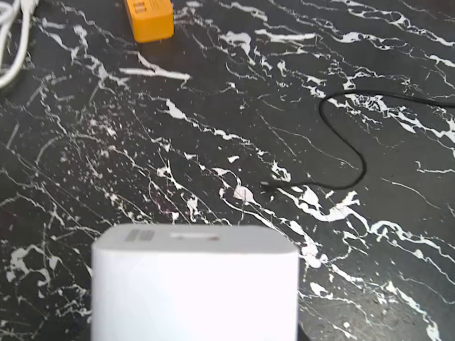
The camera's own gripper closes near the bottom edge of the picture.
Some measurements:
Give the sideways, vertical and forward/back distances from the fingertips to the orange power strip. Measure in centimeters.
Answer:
left by 5.1, then up by 6.9, then forward by 32.9
